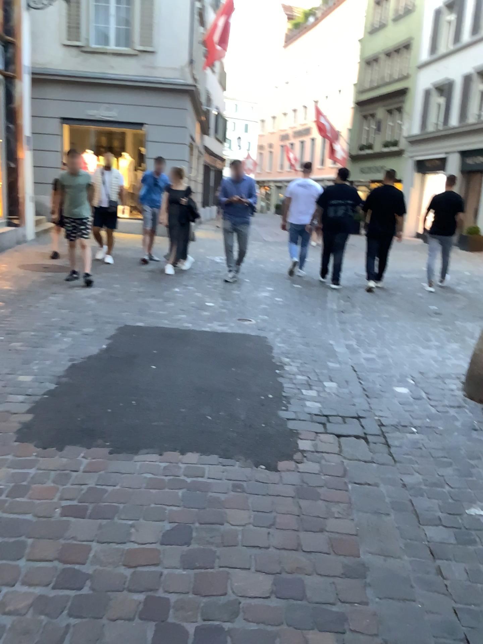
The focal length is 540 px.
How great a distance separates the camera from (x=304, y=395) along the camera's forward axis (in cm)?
343

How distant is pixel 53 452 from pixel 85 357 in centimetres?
139

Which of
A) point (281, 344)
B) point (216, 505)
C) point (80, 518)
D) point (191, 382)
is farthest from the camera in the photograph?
point (281, 344)

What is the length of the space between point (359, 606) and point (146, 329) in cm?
323

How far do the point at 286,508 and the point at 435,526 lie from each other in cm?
60

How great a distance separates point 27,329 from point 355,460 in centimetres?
295

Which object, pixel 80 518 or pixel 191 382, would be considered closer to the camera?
pixel 80 518

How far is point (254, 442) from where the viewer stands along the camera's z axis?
273cm

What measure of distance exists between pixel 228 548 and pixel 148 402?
1338mm

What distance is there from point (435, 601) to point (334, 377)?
2105 mm

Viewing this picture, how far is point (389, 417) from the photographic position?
317 cm

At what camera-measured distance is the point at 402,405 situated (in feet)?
11.0

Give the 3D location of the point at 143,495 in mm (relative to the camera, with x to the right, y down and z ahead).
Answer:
(-394, 732, 2180)

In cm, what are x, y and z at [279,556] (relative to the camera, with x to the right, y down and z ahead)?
(14, 85, 189)

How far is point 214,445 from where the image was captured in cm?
267

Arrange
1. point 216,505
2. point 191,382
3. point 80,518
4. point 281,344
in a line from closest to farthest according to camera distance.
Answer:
point 80,518, point 216,505, point 191,382, point 281,344

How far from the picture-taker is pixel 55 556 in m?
1.80

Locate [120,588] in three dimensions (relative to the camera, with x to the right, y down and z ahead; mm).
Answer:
(-374, 854, 1679)

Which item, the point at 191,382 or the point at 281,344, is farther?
the point at 281,344

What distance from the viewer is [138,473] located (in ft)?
7.70

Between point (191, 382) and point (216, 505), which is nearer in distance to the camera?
point (216, 505)

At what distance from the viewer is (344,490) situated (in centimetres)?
236

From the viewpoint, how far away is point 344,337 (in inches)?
191
